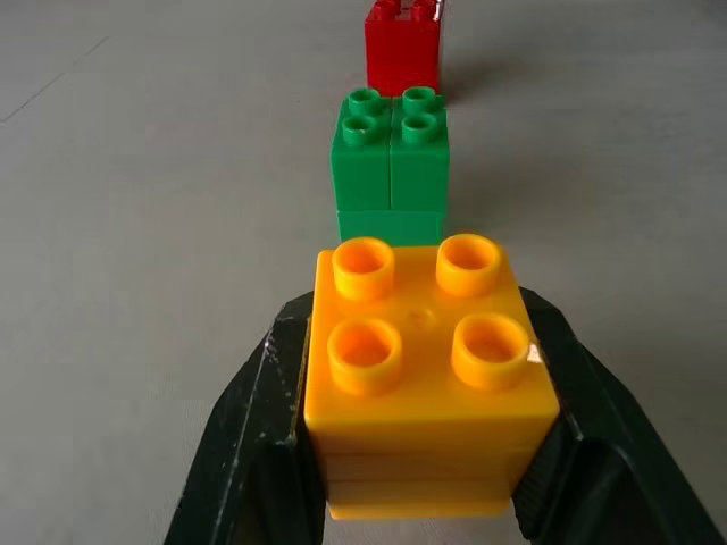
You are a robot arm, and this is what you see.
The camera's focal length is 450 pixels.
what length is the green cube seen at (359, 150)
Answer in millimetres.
37 millimetres
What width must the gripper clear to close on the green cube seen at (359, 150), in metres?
0.016 metres
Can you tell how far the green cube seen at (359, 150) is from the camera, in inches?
4.8 inches
